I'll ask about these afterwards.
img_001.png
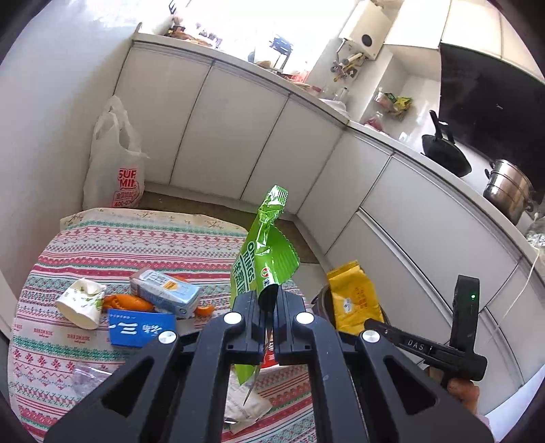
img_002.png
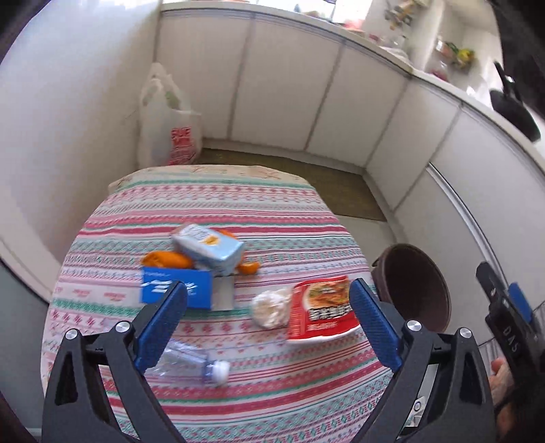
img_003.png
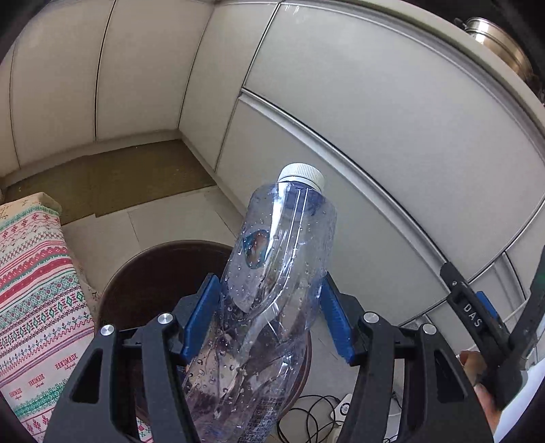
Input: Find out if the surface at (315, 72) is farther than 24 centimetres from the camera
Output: Yes.
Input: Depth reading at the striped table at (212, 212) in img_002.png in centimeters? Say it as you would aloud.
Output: Forty-two centimetres.
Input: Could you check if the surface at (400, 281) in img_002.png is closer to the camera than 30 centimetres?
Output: No.
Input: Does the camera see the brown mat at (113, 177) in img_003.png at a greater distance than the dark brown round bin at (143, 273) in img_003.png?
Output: Yes.
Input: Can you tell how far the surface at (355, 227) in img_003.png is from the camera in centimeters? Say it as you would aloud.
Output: Forty-one centimetres.
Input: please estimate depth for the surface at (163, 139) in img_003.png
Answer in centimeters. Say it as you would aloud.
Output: Eighty-seven centimetres.
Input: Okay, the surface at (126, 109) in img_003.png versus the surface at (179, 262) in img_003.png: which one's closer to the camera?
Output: The surface at (179, 262) in img_003.png.
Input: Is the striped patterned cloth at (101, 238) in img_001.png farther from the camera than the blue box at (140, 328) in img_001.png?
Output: Yes.
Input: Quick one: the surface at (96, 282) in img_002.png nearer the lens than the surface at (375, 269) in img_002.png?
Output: Yes.
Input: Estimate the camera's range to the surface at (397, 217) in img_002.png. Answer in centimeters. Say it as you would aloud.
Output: Eighty-six centimetres.
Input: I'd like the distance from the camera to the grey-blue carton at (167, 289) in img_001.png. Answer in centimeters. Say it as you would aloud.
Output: Twenty-nine centimetres.
